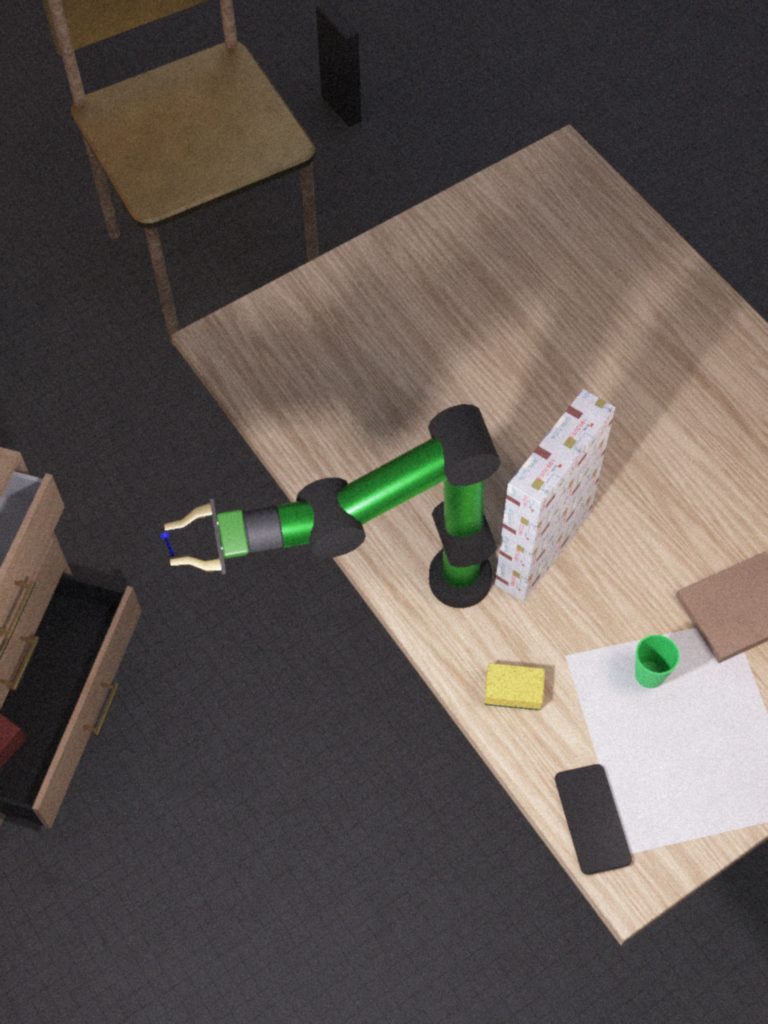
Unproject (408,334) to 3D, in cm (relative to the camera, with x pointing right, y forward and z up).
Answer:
(4.3, 257.3, 31.1)

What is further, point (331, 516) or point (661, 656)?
point (661, 656)

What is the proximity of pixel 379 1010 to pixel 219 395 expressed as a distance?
121.5cm

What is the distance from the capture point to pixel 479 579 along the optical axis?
2298mm

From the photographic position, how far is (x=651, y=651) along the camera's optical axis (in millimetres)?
2236

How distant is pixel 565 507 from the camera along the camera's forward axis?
7.209 ft

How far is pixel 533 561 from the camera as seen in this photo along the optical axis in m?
2.209

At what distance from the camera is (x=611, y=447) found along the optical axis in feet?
8.057

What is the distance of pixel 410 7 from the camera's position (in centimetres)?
412.6

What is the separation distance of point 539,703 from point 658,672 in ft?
0.651

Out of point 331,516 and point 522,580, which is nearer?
point 331,516

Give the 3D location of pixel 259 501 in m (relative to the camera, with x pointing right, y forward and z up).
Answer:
(-0.284, 3.345, 0.024)

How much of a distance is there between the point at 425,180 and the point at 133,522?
1.217 m

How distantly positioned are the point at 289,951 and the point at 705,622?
112.5 cm

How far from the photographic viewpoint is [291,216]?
375.7cm

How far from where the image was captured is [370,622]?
3194 mm

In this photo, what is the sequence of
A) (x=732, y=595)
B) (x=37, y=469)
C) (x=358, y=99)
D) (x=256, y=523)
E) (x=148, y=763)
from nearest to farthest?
(x=256, y=523) → (x=732, y=595) → (x=148, y=763) → (x=37, y=469) → (x=358, y=99)
